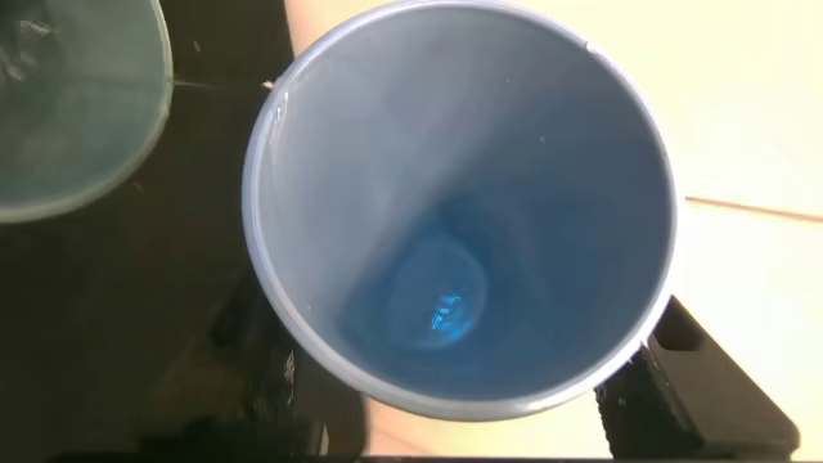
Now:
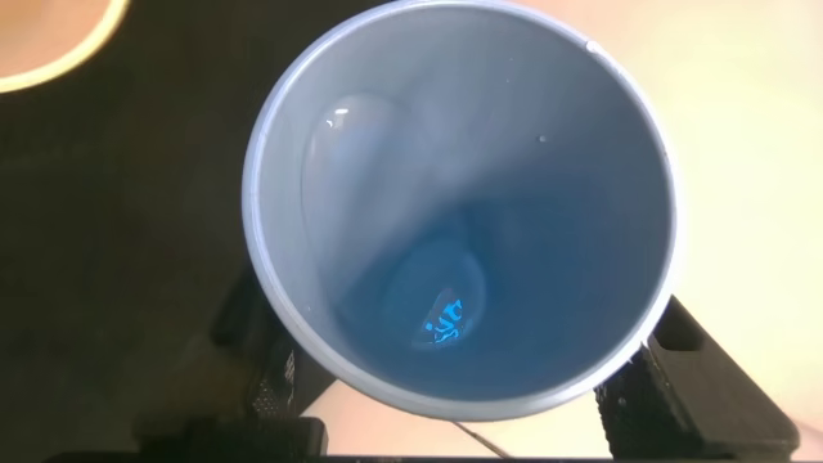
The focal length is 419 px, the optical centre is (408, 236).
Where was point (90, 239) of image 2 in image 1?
out of view
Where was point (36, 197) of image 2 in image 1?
out of view
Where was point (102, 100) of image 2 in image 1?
out of view
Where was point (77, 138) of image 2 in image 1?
out of view
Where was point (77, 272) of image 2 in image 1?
out of view
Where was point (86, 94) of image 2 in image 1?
out of view
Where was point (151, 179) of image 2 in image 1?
out of view
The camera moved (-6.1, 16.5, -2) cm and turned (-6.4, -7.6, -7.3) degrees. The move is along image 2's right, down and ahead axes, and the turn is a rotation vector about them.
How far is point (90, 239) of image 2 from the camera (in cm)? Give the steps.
Same point in image 1: out of view, so can't triangulate
Depth by eye ≈ 21.5 cm
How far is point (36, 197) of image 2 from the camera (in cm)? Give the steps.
Same point in image 1: out of view, so can't triangulate
Depth by eye ≈ 19.1 cm
